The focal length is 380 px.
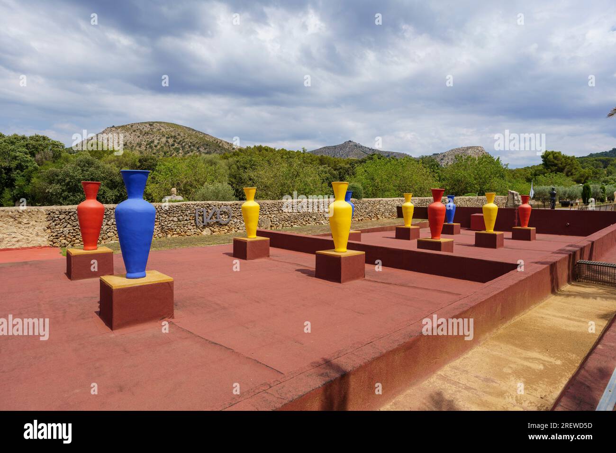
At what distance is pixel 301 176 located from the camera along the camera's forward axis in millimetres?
20781

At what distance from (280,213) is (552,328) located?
43.5ft

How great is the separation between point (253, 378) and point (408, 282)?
13.5 feet

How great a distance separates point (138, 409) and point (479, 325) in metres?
3.20

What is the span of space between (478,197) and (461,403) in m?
27.2

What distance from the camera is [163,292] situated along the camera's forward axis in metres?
4.30

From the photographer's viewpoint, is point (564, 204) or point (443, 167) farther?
point (443, 167)

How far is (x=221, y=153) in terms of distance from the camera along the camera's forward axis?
2719 inches

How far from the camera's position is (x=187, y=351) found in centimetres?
345

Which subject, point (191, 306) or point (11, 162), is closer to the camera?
point (191, 306)

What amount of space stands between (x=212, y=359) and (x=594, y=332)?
427 cm

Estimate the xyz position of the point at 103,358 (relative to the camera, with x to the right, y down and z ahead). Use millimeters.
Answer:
(-1763, 1138, 3295)

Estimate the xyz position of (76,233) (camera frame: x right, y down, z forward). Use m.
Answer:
(-6.77, 0.21, 11.18)

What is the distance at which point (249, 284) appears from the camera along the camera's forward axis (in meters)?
6.16

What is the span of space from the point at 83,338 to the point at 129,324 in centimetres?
43

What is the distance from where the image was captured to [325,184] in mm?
24688

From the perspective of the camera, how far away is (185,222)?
1363cm

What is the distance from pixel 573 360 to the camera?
3.59 meters

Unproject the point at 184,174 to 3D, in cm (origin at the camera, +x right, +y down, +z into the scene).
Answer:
(-724, -304, 2242)

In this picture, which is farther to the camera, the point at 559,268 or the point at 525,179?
the point at 525,179

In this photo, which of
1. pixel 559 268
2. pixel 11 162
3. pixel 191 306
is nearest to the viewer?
pixel 191 306

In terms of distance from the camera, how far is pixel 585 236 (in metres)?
14.8

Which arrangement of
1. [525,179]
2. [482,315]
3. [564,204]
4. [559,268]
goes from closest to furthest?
[482,315] → [559,268] → [564,204] → [525,179]
